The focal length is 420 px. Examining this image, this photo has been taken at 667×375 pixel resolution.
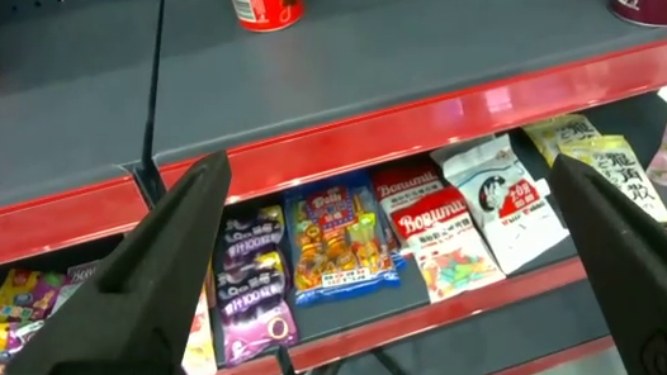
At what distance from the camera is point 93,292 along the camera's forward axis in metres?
0.080

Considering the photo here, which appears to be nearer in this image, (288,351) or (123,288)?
(123,288)

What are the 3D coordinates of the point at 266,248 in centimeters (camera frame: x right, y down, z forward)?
(-11.1, 10.6, 71.4)

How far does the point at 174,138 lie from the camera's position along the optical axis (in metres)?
0.323

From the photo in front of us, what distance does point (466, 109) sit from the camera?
314mm

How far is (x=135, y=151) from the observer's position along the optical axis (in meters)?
0.321

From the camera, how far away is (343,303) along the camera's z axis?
649 millimetres

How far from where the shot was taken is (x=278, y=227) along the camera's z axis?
0.735m

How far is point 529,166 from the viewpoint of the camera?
76.2 cm

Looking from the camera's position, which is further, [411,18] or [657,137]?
[657,137]

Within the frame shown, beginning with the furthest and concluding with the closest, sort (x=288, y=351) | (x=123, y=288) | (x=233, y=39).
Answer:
(x=288, y=351) > (x=233, y=39) > (x=123, y=288)

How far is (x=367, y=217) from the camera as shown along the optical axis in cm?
70.8

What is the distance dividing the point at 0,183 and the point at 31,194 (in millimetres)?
32

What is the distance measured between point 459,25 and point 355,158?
16.0cm

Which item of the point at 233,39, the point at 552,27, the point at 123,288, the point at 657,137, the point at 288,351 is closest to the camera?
the point at 123,288

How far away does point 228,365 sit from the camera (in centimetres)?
62.3

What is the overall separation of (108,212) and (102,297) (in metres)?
0.267

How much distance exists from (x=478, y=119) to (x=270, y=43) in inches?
8.05

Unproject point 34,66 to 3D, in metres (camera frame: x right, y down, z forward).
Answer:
(-0.294, -0.120, 0.430)

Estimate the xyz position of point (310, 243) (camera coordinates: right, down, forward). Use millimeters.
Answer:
(-37, 95, 689)

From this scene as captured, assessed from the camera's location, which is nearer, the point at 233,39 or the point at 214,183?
the point at 214,183

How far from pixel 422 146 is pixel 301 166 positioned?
0.097 metres

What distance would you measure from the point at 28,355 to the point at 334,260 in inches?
23.89
